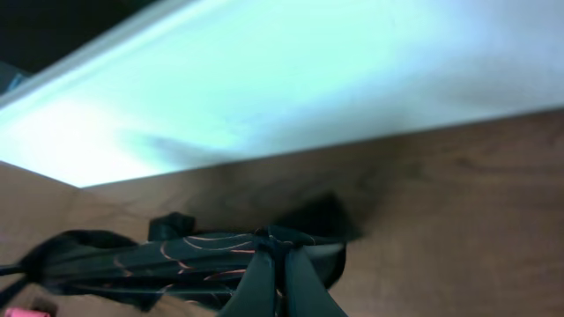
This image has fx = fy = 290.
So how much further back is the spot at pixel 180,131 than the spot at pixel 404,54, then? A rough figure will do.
10 inches
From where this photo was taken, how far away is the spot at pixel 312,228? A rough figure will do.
21 inches
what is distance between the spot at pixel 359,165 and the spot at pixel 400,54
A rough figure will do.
9 inches
